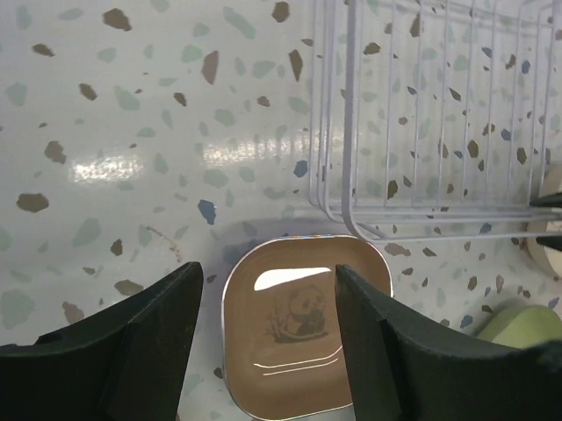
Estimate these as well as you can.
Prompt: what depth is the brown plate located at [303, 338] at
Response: 12.0 inches

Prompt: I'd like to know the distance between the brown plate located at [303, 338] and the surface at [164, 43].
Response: 10.6 inches

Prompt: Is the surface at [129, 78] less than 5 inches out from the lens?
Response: No

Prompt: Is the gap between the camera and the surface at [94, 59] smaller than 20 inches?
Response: Yes

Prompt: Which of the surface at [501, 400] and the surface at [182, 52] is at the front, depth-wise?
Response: The surface at [501, 400]

